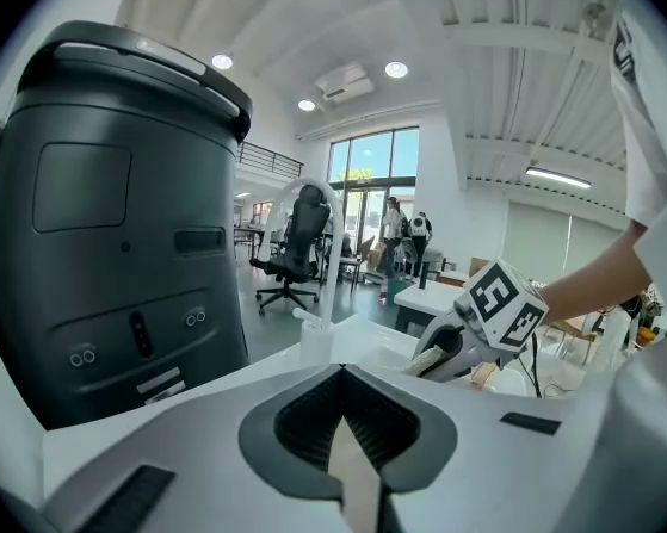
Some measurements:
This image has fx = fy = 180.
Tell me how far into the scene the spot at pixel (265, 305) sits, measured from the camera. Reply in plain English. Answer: Estimated at 1.74 metres.
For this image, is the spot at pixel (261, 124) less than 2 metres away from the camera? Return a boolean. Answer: false
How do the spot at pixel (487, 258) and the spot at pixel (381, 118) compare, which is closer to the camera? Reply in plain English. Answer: The closer one is the spot at pixel (487, 258).
